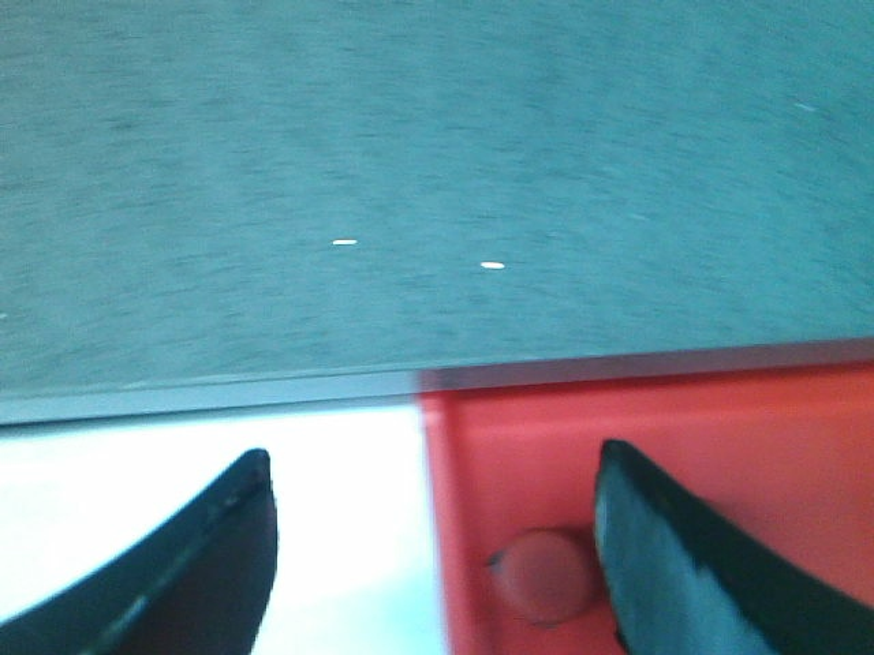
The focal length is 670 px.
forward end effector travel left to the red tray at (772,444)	23 cm
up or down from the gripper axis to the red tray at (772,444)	down
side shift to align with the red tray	18 cm right
